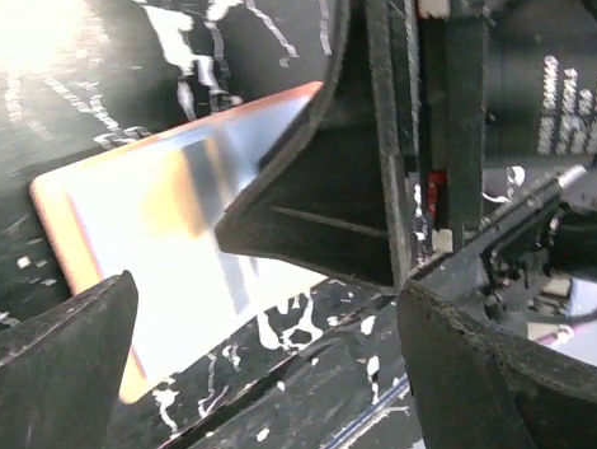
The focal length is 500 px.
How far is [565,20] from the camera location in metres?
0.142

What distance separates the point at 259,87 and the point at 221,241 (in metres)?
0.090

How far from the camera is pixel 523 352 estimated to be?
3.61 inches

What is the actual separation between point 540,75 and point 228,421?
0.726ft

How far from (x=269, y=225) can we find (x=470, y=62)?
89 millimetres

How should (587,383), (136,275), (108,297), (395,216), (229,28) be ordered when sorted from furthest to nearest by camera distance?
1. (229,28)
2. (136,275)
3. (395,216)
4. (108,297)
5. (587,383)

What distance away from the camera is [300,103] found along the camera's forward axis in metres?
0.255

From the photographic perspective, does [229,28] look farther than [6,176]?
Yes

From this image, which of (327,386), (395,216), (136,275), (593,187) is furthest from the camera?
(593,187)

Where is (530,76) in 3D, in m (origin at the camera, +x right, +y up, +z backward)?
(0.065, 0.042, -0.143)

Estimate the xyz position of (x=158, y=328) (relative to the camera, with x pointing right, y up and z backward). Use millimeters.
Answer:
(-63, -47, -220)

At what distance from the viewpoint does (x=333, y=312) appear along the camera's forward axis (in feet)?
0.989

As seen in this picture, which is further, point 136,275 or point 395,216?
point 136,275

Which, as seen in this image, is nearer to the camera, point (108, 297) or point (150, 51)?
point (108, 297)

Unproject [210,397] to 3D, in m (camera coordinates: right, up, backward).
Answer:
(-0.046, -0.089, -0.254)

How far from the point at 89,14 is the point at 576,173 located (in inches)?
16.95

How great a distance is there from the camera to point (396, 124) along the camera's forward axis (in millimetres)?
135

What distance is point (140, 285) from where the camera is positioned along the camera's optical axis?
0.212 metres

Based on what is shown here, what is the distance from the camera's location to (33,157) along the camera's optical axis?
0.619 ft

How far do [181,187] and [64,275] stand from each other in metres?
0.061

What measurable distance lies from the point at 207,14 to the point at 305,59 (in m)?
0.060

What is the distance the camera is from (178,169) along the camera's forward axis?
21.5cm

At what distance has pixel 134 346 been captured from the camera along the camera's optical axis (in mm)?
214
